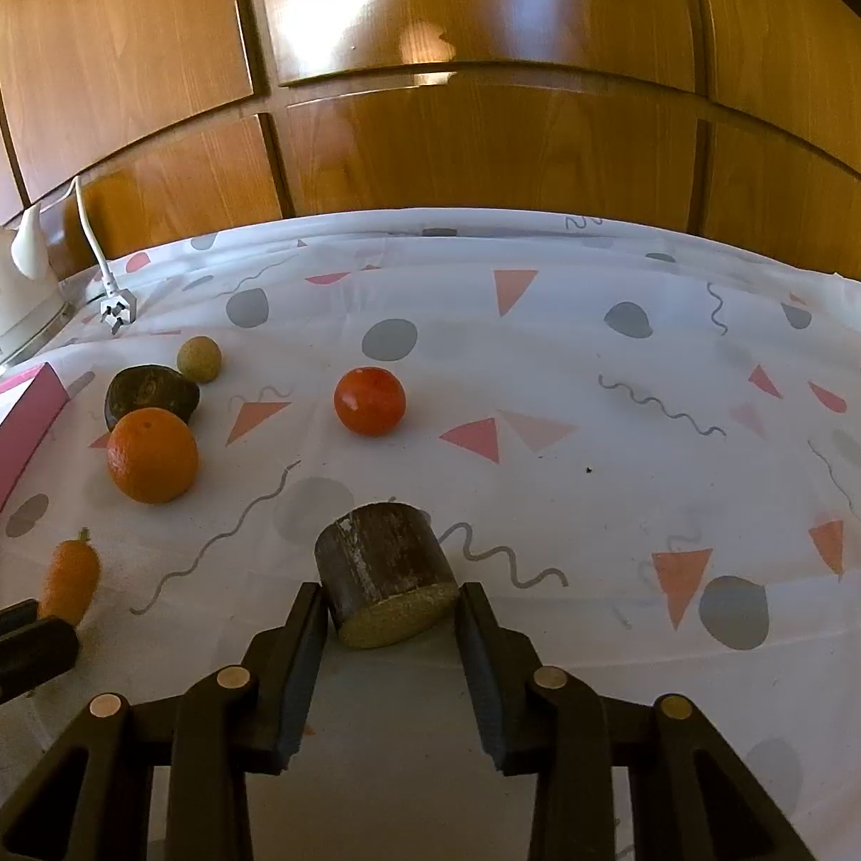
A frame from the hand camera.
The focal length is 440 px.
What's the actual width across the short brown-barked chunk in cm?
3.2
Range to the patterned tablecloth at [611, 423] in cm?
17.1
What's the distance from my viewpoint to the short brown-barked chunk in cm?
10.5
